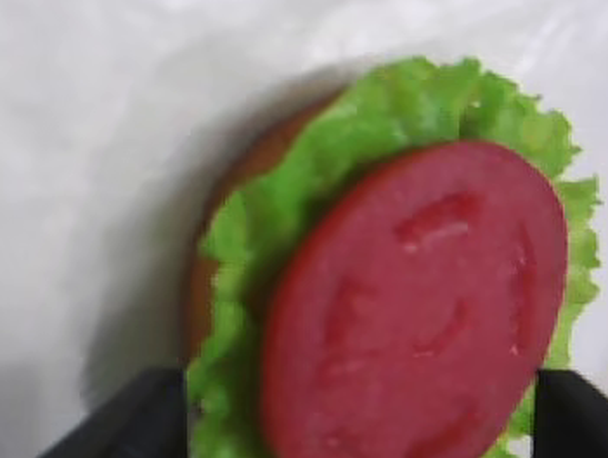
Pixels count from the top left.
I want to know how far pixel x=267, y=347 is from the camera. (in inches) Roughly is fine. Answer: 6 inches
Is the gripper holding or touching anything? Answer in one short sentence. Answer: Its dark fingers are on either side of the stacked food and seem to be touching it or nearly so, though a firm grip can't be confirmed.
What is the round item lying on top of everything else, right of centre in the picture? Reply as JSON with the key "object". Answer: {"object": "tomato slice"}
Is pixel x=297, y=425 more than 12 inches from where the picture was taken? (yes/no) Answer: No
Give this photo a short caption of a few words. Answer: Tomato and lettuce stacked on a brown base
